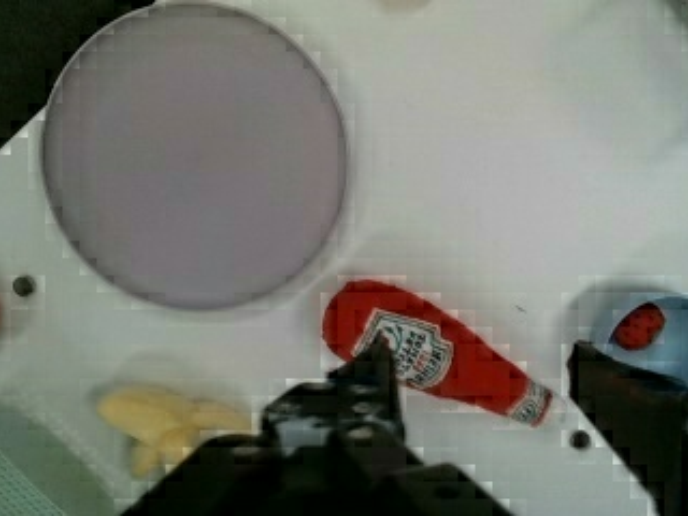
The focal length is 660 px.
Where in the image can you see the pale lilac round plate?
(194,155)

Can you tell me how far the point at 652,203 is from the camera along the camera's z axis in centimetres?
57.5

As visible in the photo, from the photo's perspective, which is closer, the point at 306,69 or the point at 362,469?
the point at 362,469

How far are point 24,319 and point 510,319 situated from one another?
0.413m

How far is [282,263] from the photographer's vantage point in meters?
0.567

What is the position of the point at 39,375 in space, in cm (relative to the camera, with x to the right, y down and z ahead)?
(-25.8, 9.9, 57.1)

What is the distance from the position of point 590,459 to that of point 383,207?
0.282 m

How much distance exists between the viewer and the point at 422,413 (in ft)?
1.874

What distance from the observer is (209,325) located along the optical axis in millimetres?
576

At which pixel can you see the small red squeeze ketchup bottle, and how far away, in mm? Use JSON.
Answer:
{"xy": [433, 353], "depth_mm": 553}

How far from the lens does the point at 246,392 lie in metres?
0.578

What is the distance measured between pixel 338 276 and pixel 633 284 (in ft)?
0.836

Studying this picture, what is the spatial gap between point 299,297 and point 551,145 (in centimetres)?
25.5

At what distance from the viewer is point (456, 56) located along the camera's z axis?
22.35 inches

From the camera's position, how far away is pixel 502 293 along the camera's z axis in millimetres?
567

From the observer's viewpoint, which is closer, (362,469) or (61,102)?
(362,469)

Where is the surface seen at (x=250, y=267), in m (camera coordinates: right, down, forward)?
(-0.080, 0.008, 0.566)

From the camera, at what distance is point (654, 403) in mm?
138
